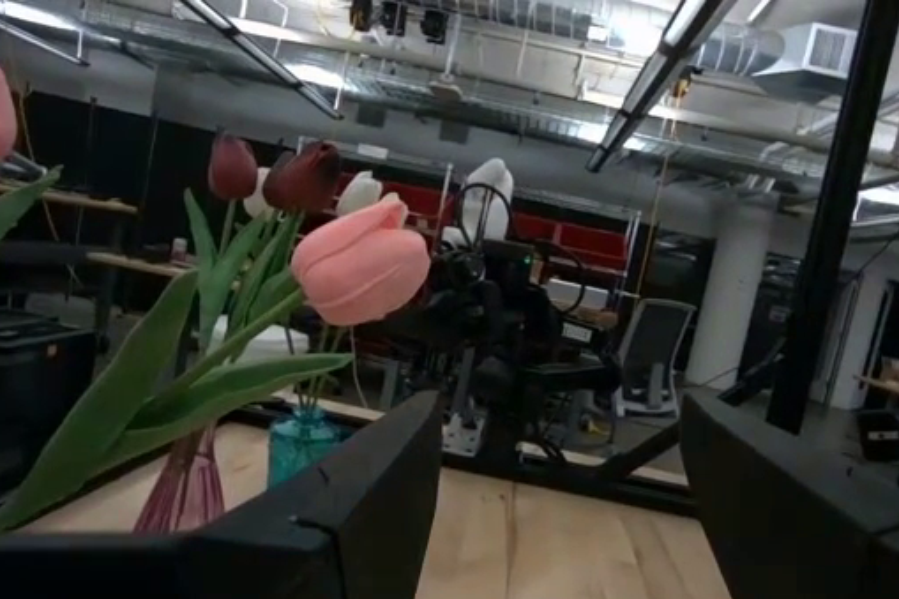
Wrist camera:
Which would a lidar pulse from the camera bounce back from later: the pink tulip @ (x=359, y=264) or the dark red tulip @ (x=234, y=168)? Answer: The dark red tulip
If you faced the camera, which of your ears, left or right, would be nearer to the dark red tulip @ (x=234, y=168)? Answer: Right
